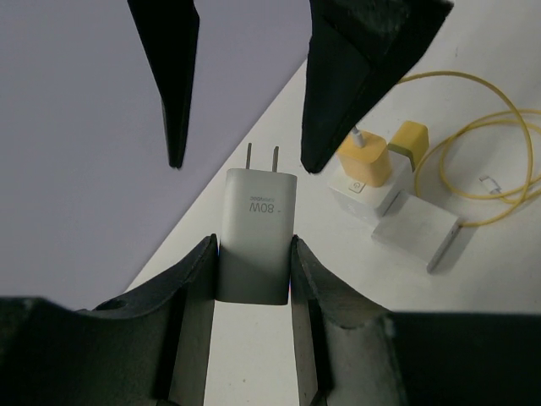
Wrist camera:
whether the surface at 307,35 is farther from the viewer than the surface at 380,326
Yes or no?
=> yes
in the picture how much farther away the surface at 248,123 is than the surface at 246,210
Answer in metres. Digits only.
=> 0.586
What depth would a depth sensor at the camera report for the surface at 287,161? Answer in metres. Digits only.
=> 0.553
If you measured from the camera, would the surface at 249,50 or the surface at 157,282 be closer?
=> surface at 157,282
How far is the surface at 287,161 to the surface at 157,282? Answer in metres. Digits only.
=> 0.474
